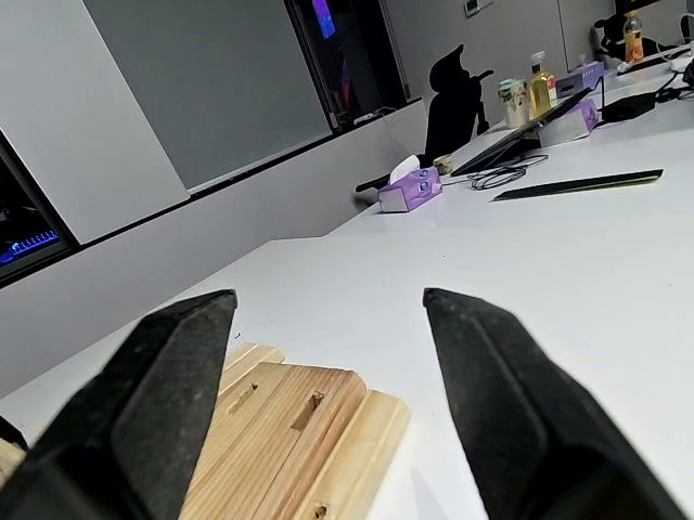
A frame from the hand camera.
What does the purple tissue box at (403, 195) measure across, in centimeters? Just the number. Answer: 6.9
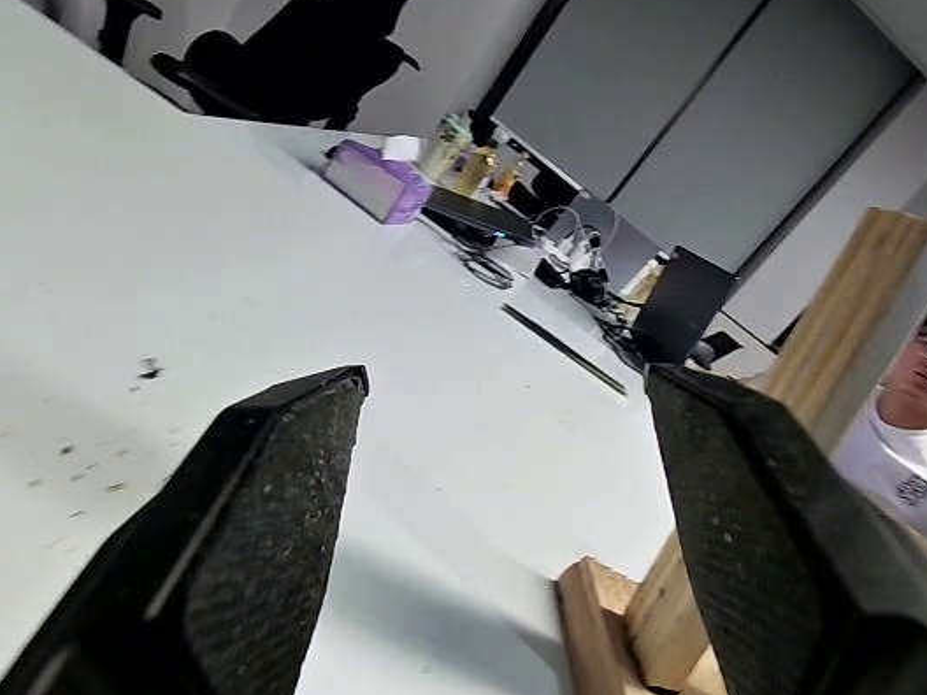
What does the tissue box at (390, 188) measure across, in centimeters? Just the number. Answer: 6.1
